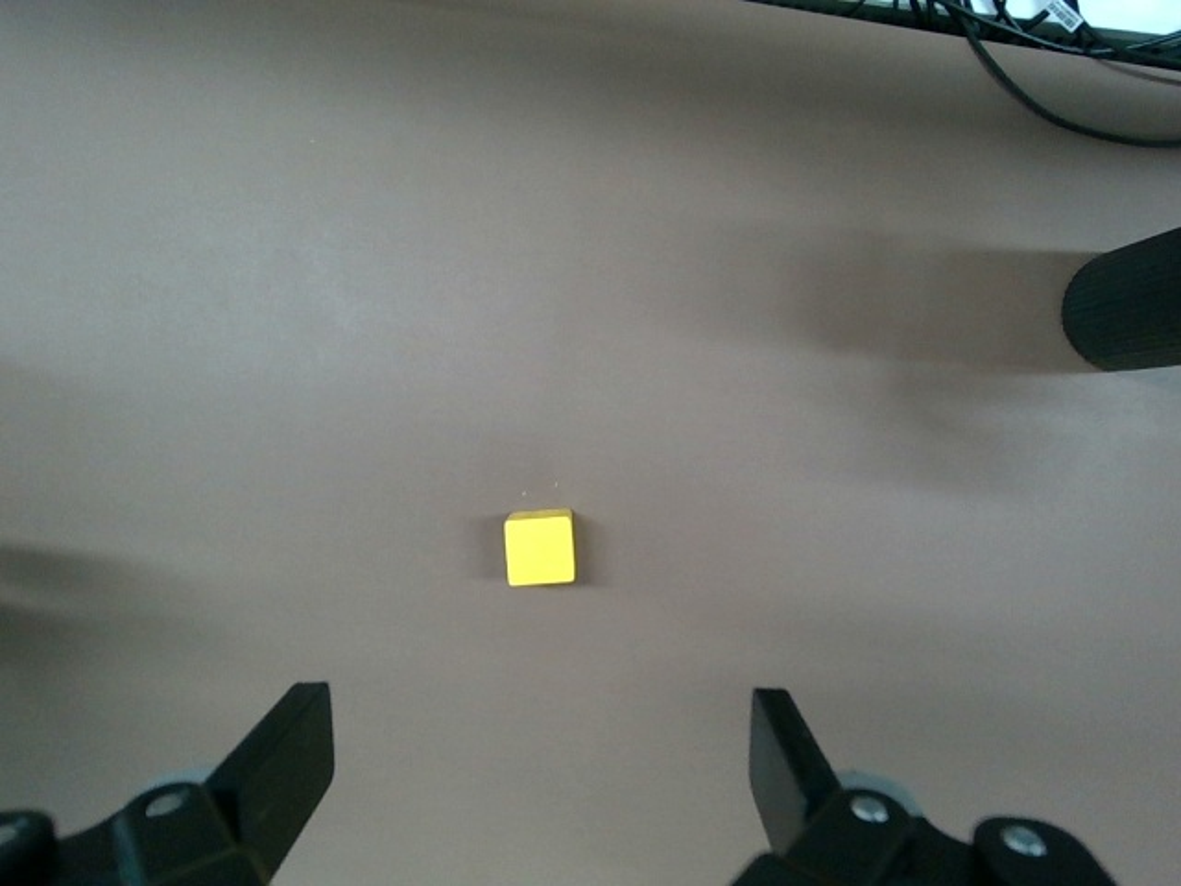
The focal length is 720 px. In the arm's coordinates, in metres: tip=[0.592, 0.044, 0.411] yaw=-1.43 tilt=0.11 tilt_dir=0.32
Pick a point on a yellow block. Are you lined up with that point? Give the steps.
Yellow block: at (539, 536)
Going straight down, the gripper lands at: (588, 517)
Offset right in the image ≈ -0.034 m
Offset up in the image ≈ -0.007 m
Image right, in the arm's axes = (cos(yaw), sin(yaw)) = (cos(-1.43), sin(-1.43)) = (0.140, -0.990)
Image up, in the arm's axes = (-sin(yaw), cos(yaw)) = (0.990, 0.140)
Move = offset right · image right + offset up · image up = -0.034 · (0.140, -0.990) + (-0.007) · (0.990, 0.140) = (-0.012, 0.033) m
New position = tip + move = (0.592, 0.044) + (-0.012, 0.033) = (0.580, 0.077) m
Length of the move = √((-0.012)² + 0.033²) = 0.035 m
Lined up (within 0.02 m)? 0.035 ≥ 0.02, so no
